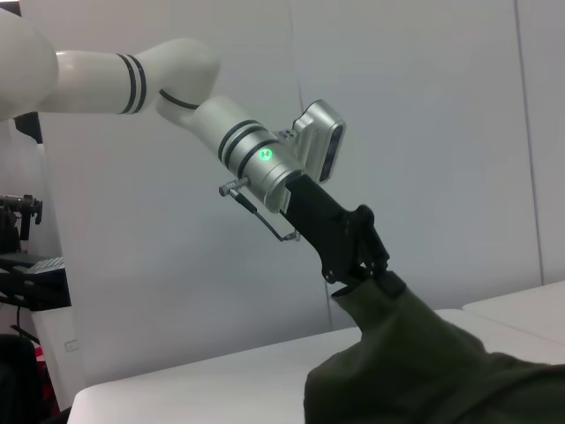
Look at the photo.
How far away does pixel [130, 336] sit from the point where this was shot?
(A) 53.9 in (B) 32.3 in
B
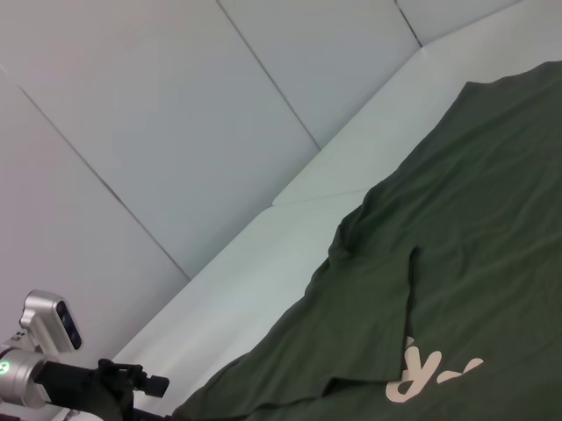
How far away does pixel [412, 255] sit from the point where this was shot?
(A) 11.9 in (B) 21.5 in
B
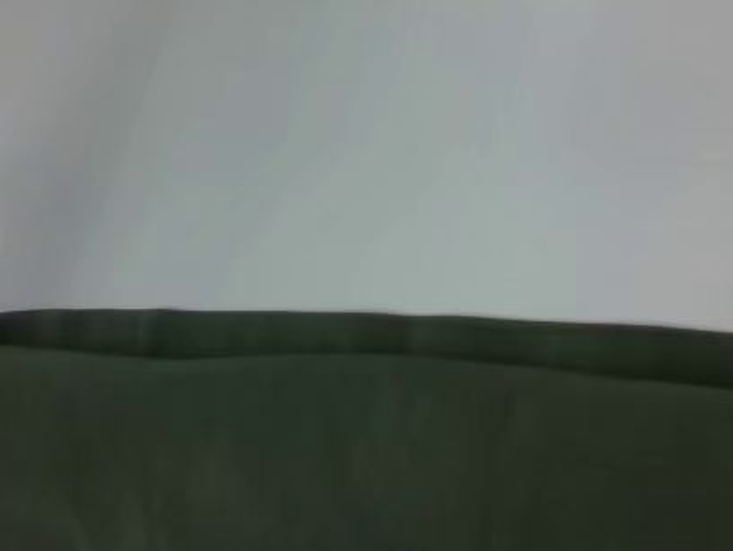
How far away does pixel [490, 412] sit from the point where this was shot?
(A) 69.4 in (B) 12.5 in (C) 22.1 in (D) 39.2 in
B
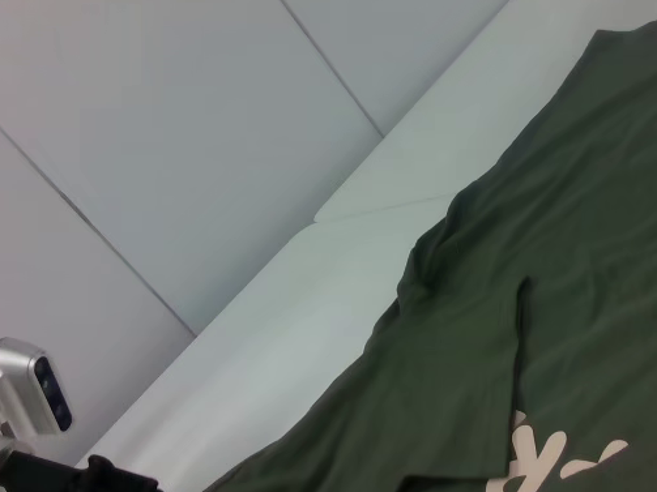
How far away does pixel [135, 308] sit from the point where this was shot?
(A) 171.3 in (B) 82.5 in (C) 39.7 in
C
